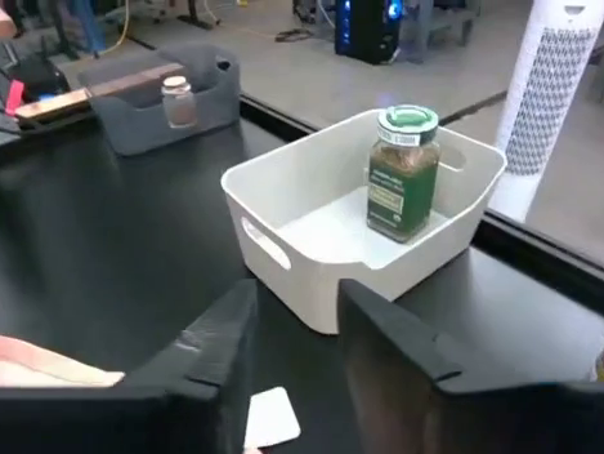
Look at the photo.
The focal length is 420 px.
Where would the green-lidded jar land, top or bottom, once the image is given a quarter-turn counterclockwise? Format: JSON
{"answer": "top"}
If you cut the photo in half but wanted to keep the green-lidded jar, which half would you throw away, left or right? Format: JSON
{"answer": "left"}
